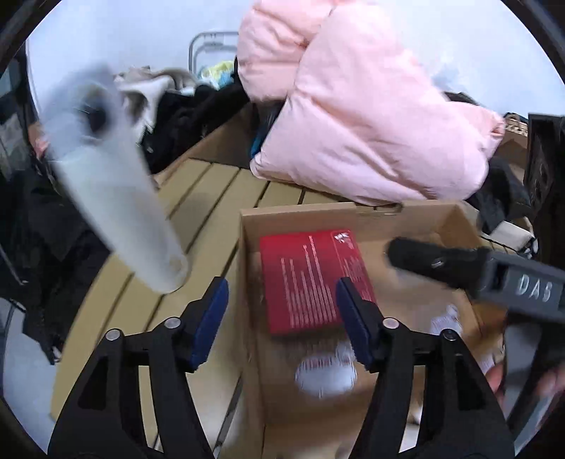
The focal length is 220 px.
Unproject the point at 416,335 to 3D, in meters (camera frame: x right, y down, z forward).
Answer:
(0.054, 0.044, 0.066)

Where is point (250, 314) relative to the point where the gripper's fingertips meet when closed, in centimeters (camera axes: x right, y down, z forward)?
(-3.0, 5.6, 7.5)

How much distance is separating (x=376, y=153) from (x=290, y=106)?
126 mm

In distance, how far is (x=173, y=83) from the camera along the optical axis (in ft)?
1.24

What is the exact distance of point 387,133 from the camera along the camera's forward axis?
0.725ft

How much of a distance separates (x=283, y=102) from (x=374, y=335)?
0.41 metres

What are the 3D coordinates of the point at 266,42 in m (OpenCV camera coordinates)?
(-0.026, -0.338, 0.299)

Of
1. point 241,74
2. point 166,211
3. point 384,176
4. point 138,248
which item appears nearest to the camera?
point 138,248

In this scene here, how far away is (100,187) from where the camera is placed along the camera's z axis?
97 millimetres

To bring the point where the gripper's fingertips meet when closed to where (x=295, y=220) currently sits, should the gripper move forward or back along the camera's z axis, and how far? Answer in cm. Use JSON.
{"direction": "forward", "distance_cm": 8.3}

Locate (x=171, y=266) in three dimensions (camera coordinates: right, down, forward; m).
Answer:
(-0.105, 0.040, 0.189)

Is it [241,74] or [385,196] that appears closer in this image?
[385,196]

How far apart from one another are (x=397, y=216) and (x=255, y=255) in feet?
0.58

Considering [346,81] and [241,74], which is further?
[241,74]

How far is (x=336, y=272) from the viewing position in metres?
0.20

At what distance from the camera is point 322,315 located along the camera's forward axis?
0.17 meters

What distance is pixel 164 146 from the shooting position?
34.5cm

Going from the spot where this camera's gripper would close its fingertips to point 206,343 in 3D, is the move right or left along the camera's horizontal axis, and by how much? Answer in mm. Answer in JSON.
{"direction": "left", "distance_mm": 30}

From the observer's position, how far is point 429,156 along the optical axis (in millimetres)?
220

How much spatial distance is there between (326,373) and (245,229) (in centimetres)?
16.2

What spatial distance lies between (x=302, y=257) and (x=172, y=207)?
0.21 meters

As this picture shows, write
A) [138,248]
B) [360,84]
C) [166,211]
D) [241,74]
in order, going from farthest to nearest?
[241,74] > [166,211] > [360,84] > [138,248]

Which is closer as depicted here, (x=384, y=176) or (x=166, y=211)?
(x=384, y=176)

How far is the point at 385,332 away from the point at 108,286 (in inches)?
11.55

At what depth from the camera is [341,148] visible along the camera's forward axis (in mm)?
247

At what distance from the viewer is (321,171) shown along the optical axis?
0.27 meters

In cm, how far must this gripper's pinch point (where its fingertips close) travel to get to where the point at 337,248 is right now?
10.4
